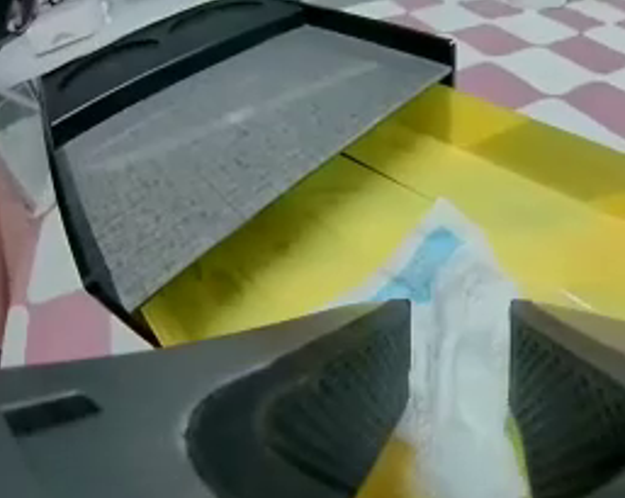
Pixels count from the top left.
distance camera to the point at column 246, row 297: 20.1cm
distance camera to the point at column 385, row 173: 22.7cm
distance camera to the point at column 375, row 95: 18.5cm
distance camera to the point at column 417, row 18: 38.7cm
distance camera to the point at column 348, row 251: 20.2cm
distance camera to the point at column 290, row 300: 19.5cm
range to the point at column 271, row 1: 28.4cm
